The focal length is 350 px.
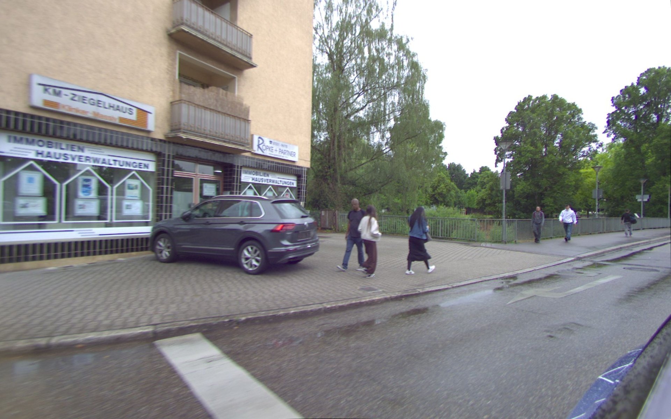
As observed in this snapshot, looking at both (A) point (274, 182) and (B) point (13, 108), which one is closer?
(B) point (13, 108)

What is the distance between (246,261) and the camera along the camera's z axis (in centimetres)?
734

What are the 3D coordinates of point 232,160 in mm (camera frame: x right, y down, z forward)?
(-3385, -1504, 11937)

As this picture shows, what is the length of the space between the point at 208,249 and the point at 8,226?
15.5 feet

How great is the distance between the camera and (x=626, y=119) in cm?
5373

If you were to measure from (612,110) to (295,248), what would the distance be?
6176 centimetres

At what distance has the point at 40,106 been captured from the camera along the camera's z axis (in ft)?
24.1

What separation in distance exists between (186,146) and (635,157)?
6348cm

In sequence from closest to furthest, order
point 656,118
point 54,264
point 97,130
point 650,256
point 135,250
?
point 54,264 < point 97,130 < point 135,250 < point 650,256 < point 656,118

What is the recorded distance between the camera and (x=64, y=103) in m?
7.71

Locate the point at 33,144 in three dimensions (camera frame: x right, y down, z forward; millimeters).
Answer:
(-6504, -1280, 7587)

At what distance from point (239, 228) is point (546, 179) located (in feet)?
190

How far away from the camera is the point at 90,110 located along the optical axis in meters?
8.12

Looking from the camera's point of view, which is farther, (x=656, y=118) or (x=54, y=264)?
(x=656, y=118)

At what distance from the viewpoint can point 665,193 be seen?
44550mm

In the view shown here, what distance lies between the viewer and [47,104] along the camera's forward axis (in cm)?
743

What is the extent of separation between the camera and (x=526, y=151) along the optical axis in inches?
2110

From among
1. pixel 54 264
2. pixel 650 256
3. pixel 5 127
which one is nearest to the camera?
pixel 5 127

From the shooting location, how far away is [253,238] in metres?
7.63

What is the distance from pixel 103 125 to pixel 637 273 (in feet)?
44.8

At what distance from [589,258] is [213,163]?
1295cm

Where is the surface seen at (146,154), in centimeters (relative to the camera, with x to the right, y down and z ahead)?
(-516, -137, 970)

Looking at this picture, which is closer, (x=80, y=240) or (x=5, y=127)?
(x=5, y=127)
